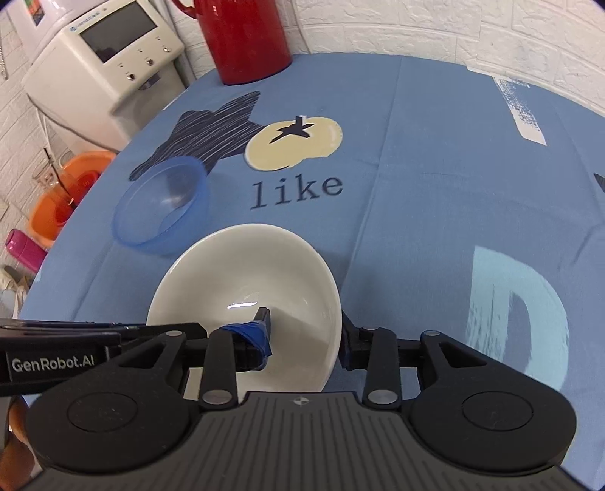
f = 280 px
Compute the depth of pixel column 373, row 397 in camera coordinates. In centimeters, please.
about 5.6cm
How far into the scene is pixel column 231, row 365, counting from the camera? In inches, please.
about 2.8in
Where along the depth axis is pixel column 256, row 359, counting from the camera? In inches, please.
about 4.1in
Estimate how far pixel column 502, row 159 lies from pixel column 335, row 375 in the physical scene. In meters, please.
about 0.262m
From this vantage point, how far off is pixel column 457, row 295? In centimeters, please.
about 17.2cm
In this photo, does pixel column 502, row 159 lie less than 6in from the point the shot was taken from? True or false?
false
